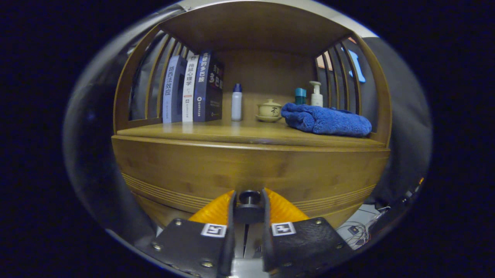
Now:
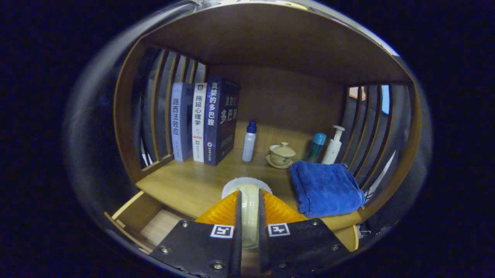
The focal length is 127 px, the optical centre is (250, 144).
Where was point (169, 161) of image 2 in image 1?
[157, 123]
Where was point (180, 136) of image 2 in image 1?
[171, 97]
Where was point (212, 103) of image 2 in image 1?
[203, 66]
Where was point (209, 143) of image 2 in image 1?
[199, 98]
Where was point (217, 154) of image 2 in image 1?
[207, 110]
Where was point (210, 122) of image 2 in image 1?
[201, 80]
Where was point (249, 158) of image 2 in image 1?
[239, 116]
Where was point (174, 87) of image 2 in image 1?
[172, 59]
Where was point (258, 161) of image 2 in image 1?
[248, 120]
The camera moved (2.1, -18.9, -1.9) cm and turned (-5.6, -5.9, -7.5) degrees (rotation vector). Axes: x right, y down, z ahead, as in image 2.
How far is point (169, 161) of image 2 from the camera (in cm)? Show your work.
Same point in image 1: (157, 123)
Lens distortion: too large to triangulate
Depth ≈ 31.8 cm
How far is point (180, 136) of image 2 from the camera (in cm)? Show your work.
Same point in image 1: (171, 97)
Lens distortion: too large to triangulate
Depth ≈ 30.8 cm
